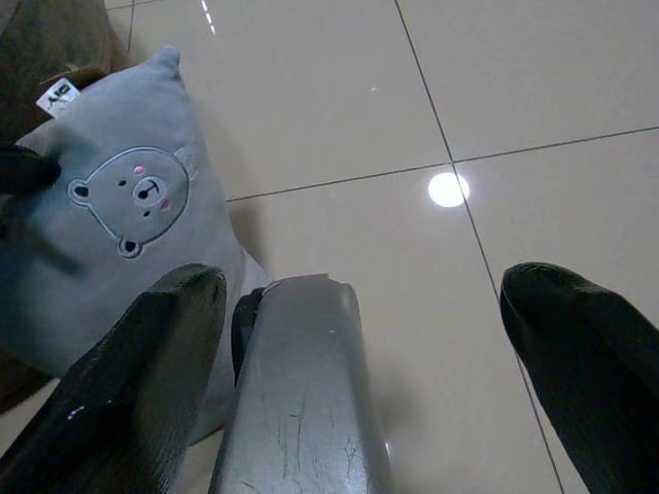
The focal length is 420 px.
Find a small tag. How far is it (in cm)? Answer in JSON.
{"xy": [63, 92], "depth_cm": 32.4}
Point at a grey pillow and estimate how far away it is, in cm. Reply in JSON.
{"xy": [134, 210], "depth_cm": 33.1}
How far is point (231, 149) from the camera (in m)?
0.740
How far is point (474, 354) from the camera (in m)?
0.562
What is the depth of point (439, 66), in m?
0.781
